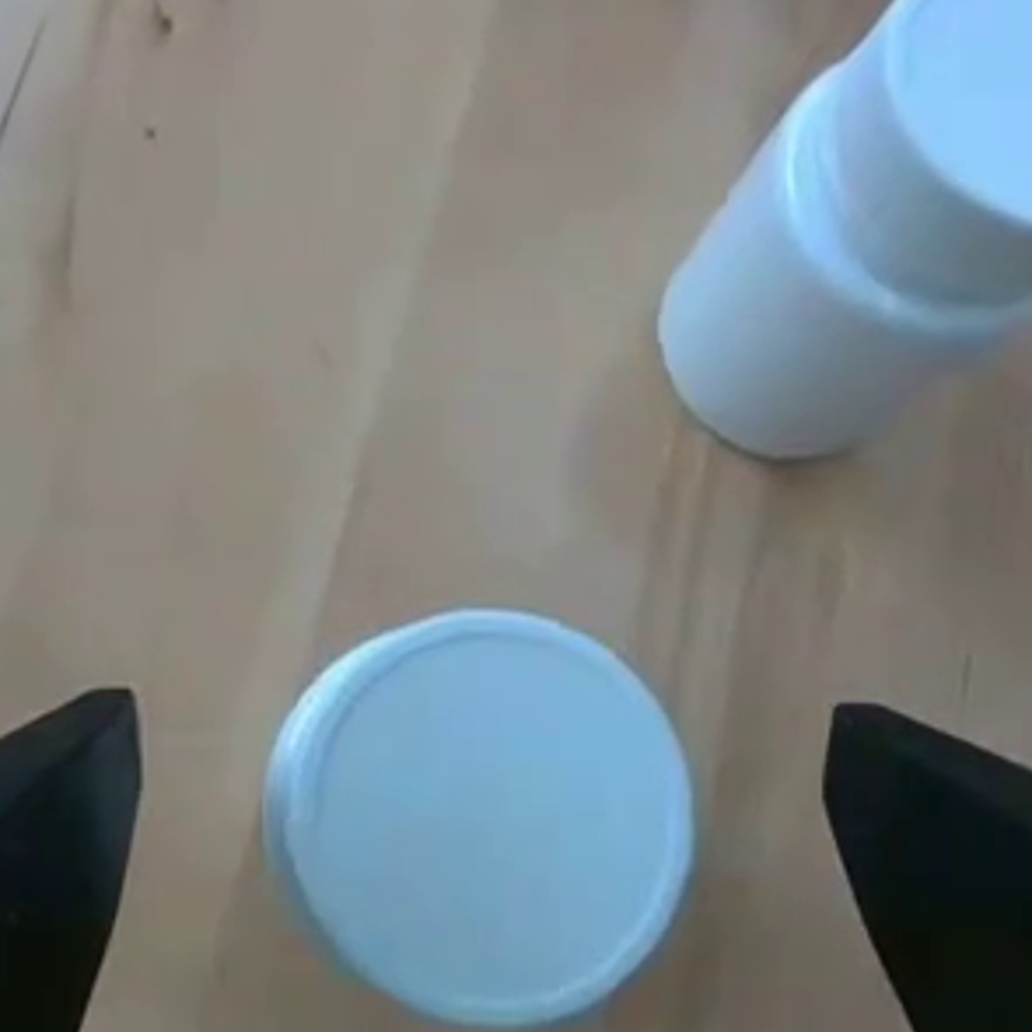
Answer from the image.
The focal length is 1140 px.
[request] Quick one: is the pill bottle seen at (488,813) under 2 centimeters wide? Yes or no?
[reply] no
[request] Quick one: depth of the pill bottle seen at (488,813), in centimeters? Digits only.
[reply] 9.6
